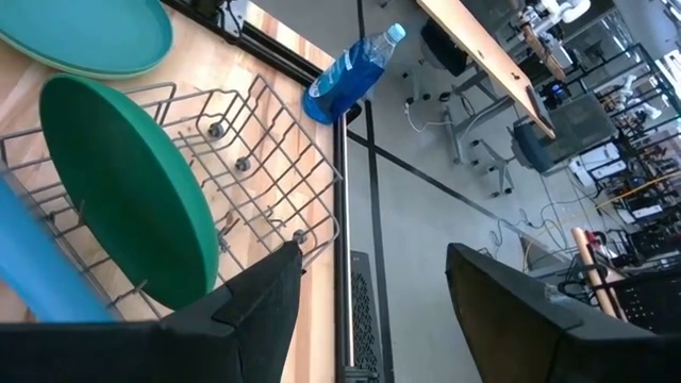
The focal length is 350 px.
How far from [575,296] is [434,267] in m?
0.878

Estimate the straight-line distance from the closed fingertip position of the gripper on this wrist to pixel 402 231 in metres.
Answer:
2.147

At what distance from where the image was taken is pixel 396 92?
118.06 inches

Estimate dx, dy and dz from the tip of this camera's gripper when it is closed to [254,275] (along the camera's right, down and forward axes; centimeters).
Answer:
(-3.1, 0.0, -3.1)

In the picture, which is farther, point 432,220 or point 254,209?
point 432,220

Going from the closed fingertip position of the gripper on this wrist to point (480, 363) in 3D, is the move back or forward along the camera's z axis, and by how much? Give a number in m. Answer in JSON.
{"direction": "back", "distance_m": 0.025}

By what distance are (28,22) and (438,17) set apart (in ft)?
6.643

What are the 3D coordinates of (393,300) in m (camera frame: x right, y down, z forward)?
(0.277, 0.598, 1.893)

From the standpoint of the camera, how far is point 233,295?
0.068 m

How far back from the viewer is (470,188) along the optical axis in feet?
10.339

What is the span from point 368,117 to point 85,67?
2162 millimetres

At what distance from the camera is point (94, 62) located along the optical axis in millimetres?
509

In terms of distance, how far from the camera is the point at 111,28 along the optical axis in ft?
1.812

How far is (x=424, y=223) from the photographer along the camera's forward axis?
241.9 centimetres

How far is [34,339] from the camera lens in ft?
0.114

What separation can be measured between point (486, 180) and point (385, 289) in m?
2.108

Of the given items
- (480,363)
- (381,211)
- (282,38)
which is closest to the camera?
(480,363)

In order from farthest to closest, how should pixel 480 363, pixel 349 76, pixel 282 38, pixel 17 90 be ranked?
pixel 282 38
pixel 349 76
pixel 17 90
pixel 480 363

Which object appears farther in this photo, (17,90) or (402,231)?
(402,231)

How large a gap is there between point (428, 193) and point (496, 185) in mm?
1350

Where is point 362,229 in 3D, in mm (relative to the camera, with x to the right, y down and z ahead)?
(111, 212, 1971)

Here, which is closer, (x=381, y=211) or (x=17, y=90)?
(x=17, y=90)

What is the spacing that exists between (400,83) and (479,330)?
10.681 feet

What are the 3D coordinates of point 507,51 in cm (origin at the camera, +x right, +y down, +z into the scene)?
(152.3, -130.5, 316.8)

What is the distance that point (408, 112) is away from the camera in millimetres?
2990

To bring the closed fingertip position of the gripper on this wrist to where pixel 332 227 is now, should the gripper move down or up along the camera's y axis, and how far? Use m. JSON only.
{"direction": "down", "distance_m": 0.055}

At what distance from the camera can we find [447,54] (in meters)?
2.723
